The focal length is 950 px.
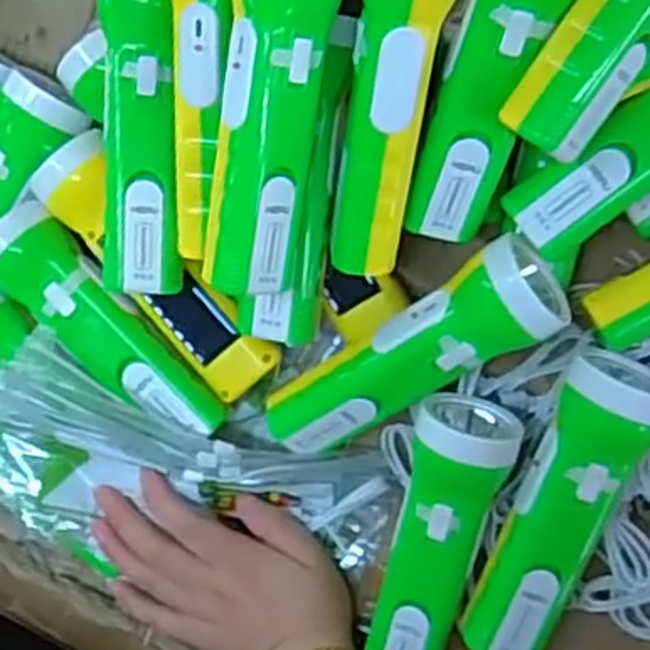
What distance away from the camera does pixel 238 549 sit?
0.541 meters

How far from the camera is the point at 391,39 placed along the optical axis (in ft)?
1.358

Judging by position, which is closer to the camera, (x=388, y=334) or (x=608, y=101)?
(x=608, y=101)

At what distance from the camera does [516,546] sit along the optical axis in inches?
19.56

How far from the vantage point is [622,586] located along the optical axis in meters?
0.512

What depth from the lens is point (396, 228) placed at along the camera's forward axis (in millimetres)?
474

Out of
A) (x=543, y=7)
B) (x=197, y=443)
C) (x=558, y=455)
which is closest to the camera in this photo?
(x=543, y=7)

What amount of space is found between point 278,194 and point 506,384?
18.2cm

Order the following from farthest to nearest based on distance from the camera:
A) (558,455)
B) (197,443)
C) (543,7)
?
(197,443) → (558,455) → (543,7)

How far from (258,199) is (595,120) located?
6.10 inches

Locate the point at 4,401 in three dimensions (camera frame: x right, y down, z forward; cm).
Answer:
(-17.3, 4.1, 51.2)

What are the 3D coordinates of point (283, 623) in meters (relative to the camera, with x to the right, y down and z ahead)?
(-0.023, 0.167, 0.541)

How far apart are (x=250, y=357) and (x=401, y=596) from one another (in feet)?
0.504

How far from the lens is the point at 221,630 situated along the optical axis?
1.792 ft

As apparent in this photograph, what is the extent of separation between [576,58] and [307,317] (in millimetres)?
193

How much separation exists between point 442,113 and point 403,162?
3.0 cm

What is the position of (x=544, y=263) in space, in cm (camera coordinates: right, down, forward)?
(11.1, -3.1, 48.2)

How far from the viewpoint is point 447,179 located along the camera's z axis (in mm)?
462

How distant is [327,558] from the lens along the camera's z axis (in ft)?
1.826

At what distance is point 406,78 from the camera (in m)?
0.424

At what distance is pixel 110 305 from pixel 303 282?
12.0cm

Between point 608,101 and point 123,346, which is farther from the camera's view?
point 123,346

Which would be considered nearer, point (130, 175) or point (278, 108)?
point (278, 108)
